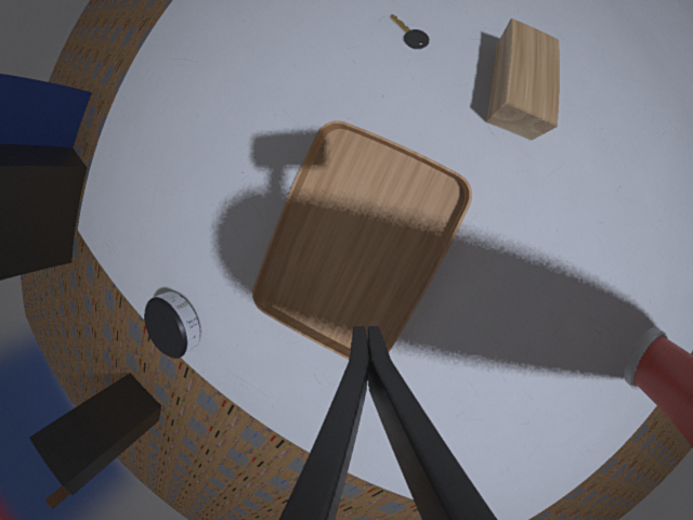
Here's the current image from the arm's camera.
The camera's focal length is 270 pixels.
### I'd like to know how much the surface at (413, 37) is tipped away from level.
0°

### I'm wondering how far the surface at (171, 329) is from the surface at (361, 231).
254 mm

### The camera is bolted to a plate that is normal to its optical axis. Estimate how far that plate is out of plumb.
75°

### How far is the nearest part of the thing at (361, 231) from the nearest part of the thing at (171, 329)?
106 mm

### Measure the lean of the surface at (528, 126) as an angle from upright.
0°

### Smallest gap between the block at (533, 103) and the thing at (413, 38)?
68 mm

